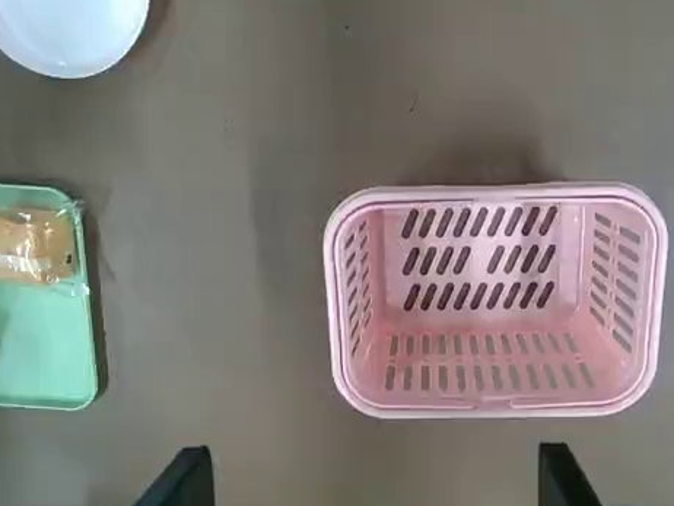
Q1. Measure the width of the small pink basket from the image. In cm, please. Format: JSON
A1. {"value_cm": 27.2}

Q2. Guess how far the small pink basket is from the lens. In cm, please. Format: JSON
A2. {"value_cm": 62.0}

